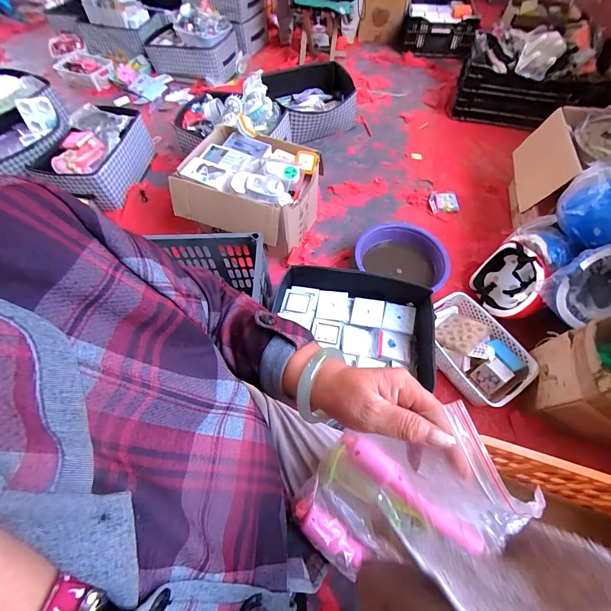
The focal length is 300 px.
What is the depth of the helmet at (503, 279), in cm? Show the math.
Endpoints: (486, 310), (539, 256)
Real size ≈ 23.1 cm
Size in the image = √((539 - 486)² + (310 - 256)²) = 76 px
Depth = focal length × real size / size in the image = 300 × 23.1 / 76 = 91.2 cm
